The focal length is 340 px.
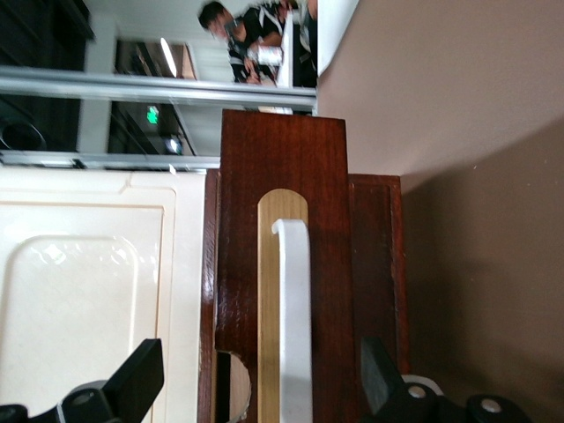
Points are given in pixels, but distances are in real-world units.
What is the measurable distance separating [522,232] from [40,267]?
39.1 cm

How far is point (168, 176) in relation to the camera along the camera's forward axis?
346 millimetres

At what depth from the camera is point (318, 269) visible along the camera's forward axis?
19.8 cm

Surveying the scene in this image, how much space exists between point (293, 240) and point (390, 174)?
0.250 metres

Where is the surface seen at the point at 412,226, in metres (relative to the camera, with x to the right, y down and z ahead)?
(0.124, 0.009, 0.330)

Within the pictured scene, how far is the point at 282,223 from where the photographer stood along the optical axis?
17.4 cm

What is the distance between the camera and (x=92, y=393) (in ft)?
0.342

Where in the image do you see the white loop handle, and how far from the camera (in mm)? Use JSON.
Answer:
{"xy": [293, 326], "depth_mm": 157}

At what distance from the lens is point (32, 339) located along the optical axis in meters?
0.312

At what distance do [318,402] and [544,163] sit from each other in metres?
0.181

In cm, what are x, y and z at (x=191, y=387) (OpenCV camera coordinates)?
(-8.7, 16.1, 32.0)

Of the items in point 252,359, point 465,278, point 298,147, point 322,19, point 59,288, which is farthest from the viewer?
point 322,19

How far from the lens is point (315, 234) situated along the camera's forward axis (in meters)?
0.200

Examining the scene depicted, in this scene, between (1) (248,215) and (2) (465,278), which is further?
(2) (465,278)

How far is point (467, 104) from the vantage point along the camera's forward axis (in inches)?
9.85

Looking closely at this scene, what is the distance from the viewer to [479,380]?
233 mm

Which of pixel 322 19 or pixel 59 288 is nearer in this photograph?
pixel 59 288

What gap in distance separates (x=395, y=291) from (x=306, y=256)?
21.7 cm

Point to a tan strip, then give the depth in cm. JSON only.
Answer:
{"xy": [270, 291], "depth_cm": 18.6}
